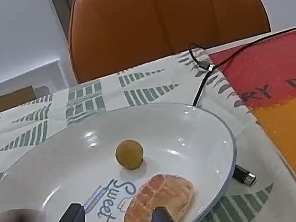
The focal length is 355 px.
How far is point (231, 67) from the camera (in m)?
0.470
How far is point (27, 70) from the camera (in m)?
1.763
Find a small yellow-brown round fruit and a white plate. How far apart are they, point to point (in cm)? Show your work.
Small yellow-brown round fruit: pixel (129, 154), depth: about 30.2 cm
White plate: pixel (202, 128), depth: about 28.4 cm
Offset across the image: about 6.3 cm
Depth offset = 30.2 - 28.4 = 1.8 cm
Total distance = sqrt(offset across the image^2 + depth offset^2) = sqrt(6.3^2 + 1.8^2) = 6.6 cm
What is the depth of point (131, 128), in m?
0.337
